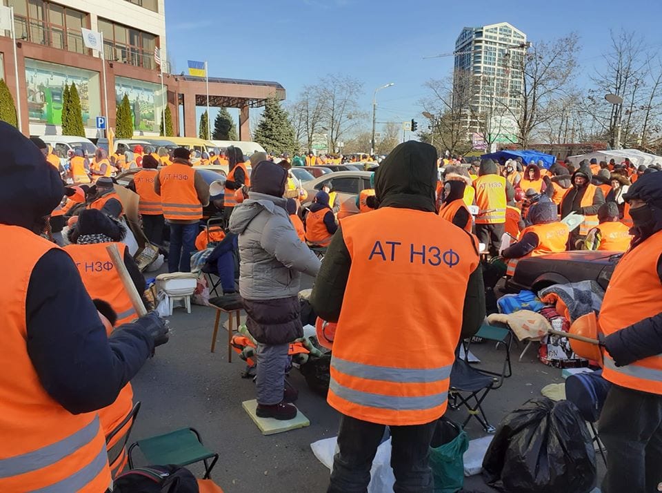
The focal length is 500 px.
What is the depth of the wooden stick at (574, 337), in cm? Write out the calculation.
Edge pixels: (548, 331), (599, 342)
True span ~ 30.9 cm
Apparent span = sqrt((599 - 548)**2 + (342 - 331)**2) = 52 px
Depth = focal length * true span / apparent span = 500 * 30.9 / 52 = 297.1 cm
